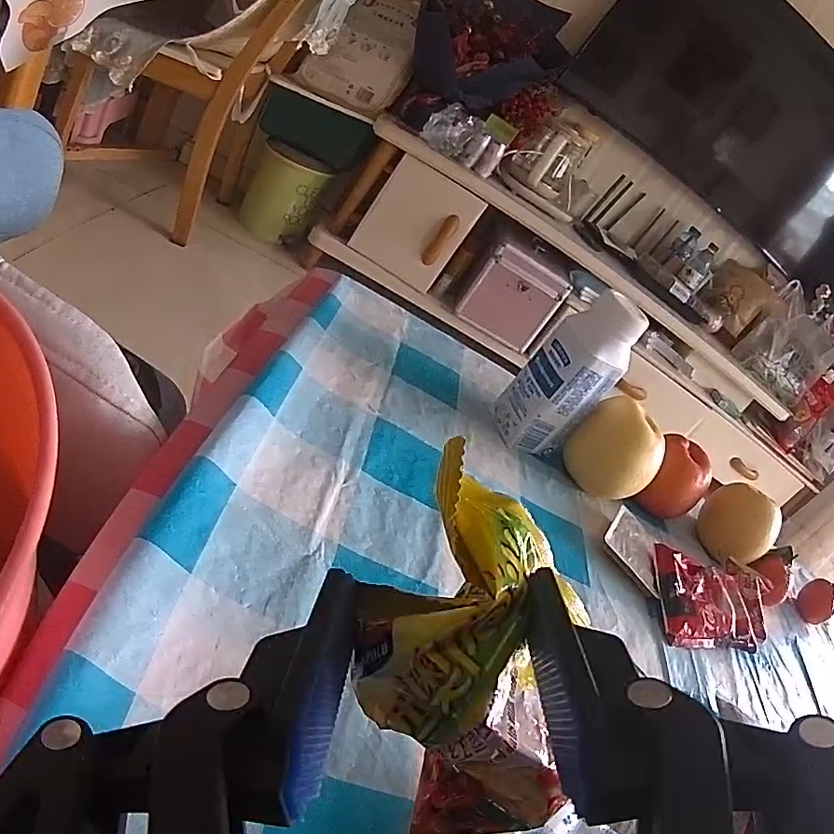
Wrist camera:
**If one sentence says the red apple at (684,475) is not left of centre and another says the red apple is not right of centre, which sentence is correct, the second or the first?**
The first.

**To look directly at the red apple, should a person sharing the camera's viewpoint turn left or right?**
Right.

